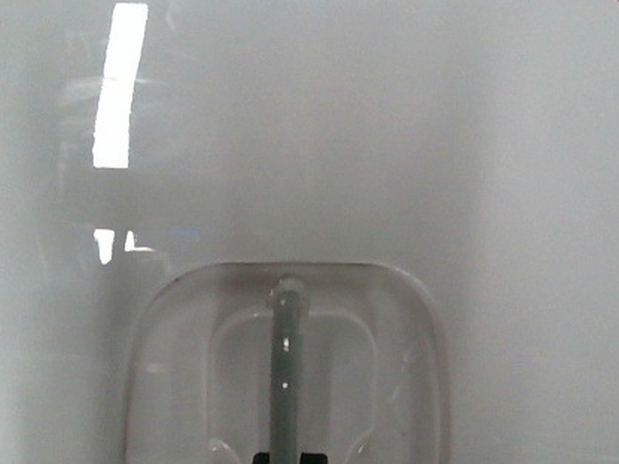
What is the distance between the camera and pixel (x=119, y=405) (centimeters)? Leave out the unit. 17.8
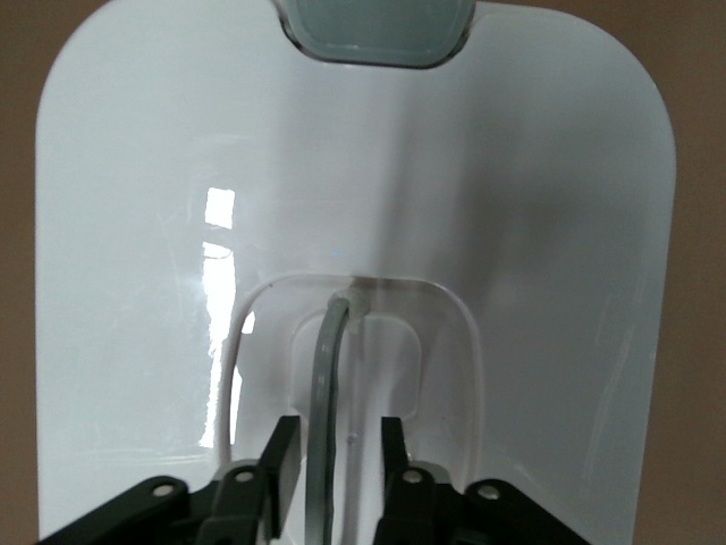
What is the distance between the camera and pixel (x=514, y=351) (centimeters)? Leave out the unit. 20.8
